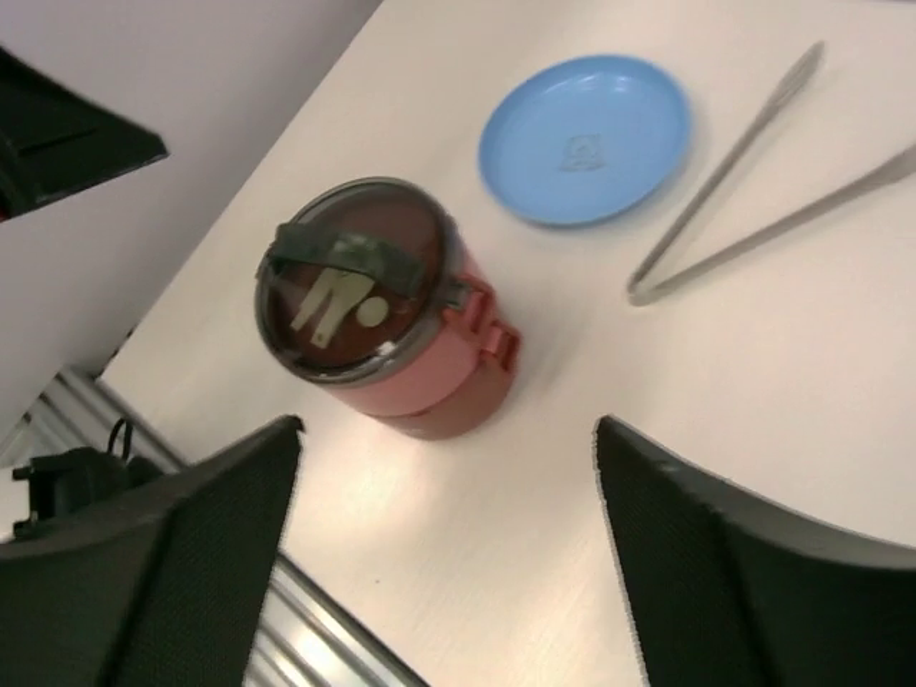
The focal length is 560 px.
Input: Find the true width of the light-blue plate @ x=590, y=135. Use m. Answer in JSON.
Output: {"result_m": 0.198}
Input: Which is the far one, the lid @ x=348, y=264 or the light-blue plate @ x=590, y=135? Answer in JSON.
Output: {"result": "light-blue plate"}
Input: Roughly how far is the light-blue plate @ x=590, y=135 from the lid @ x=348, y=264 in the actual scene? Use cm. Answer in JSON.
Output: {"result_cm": 34.5}
